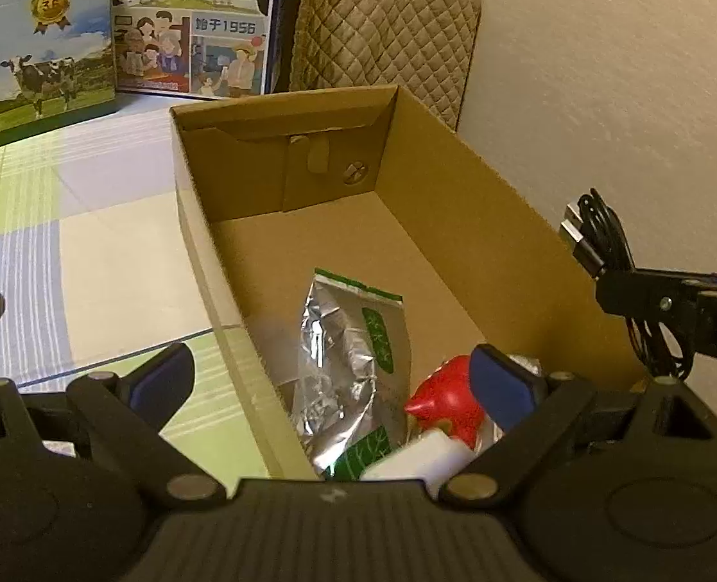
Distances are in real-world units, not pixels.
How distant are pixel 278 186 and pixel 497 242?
8.07 inches

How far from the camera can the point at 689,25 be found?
0.485 m

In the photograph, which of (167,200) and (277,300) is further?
(167,200)

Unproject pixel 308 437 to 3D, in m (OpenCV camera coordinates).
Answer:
(-0.031, 0.094, 0.293)

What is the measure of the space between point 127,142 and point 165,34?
148mm

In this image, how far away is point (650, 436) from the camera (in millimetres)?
69

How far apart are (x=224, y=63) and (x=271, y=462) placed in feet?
1.571

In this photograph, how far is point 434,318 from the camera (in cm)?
41.1

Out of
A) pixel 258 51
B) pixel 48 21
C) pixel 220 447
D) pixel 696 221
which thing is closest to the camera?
pixel 220 447

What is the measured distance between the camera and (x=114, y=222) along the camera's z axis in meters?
0.410

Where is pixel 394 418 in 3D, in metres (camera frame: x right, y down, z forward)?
(0.023, 0.082, 0.301)

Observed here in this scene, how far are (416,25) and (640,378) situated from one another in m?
0.699

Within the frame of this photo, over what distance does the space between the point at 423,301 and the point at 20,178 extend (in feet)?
1.451

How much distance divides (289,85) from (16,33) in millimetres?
413

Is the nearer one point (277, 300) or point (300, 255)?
point (277, 300)

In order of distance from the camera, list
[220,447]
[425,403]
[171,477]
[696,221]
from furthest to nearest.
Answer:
[696,221], [220,447], [425,403], [171,477]

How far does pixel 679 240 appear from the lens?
63.4 centimetres

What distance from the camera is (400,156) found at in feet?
1.457

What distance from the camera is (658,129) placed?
23.64 inches

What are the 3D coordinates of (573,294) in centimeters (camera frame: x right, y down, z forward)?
(14.5, 0.6, 30.2)

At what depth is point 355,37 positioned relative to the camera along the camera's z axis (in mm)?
676

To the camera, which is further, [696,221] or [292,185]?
[696,221]

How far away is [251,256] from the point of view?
0.417m
